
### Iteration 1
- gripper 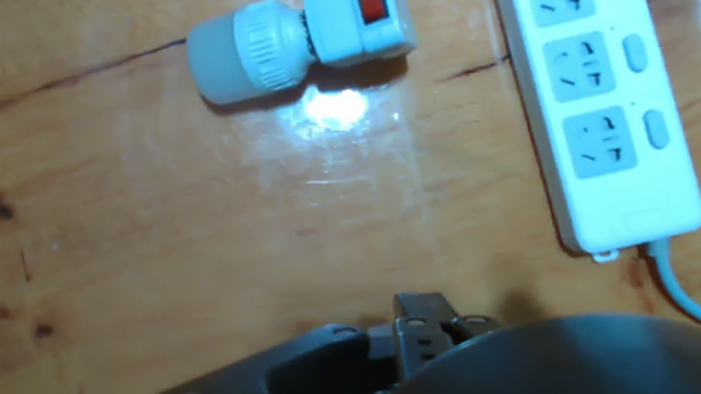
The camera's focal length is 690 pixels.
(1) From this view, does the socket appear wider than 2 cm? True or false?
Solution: true

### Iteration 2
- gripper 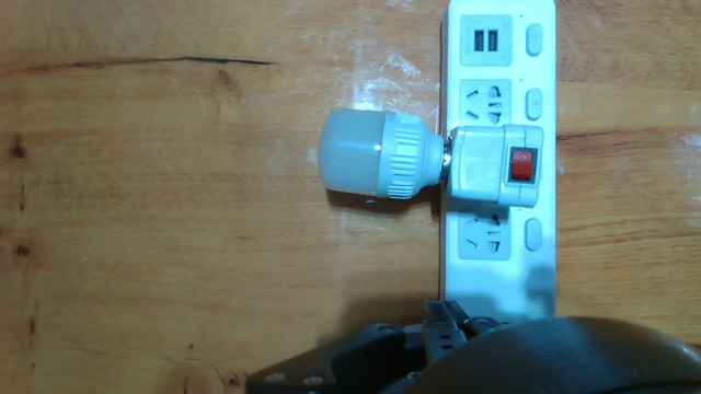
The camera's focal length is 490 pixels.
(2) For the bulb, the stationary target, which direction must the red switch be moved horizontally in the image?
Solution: left
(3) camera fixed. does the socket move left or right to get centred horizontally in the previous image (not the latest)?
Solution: left
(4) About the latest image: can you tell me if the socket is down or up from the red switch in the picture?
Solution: up
